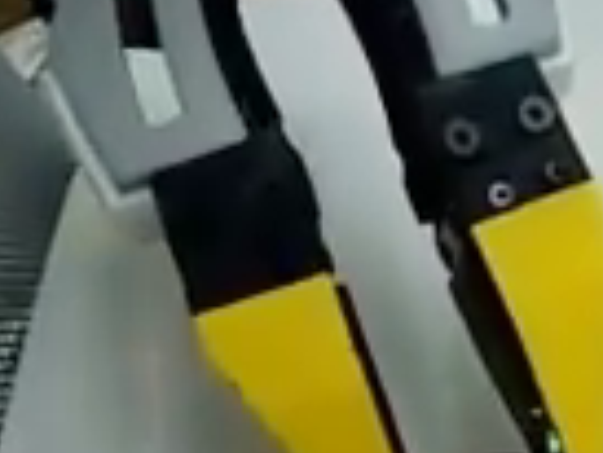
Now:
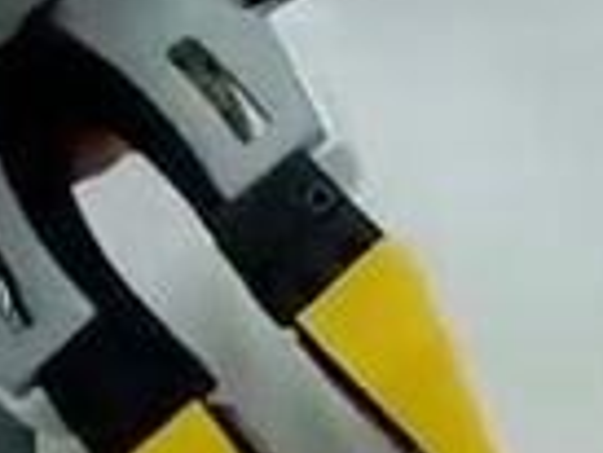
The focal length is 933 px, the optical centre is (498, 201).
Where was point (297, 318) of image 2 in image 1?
[468, 225]
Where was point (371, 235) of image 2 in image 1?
[578, 172]
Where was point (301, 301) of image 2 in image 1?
[483, 210]
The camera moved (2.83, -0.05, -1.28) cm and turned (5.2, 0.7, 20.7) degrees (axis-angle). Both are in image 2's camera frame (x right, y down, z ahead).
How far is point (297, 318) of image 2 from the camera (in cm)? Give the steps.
Same point in image 1: (468, 225)
Lens distortion: small
Without the rotation = (468, 225) rotated by (-5.2, -0.7, -20.7) degrees = (482, 320)
Disparity in x = 482 - 297 = 185 px
Pixels from centre = 482 - 498 = -16 px
Depth = (focal length * move right - pixels from centre * move ahead) / disparity = (933 * 2.83 - (-16) * (-1.28)) / 185 = (2640.39 - 20.48) / 185 = 2619.91 / 185 = 14.2 cm
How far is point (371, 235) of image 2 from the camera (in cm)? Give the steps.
Same point in image 1: (578, 172)
Lens distortion: small
Without the rotation = (578, 172) rotated by (-5.2, -0.7, -20.7) degrees = (566, 231)
Disparity in x = 566 - 371 = 195 px
Pixels from centre = 566 - 498 = 68 px
Depth = (focal length * move right - pixels from centre * move ahead) / disparity = (933 * 2.83 - 68 * (-1.28)) / 195 = (2640.39 - (-87.04)) / 195 = 2727.43 / 195 = 14.0 cm
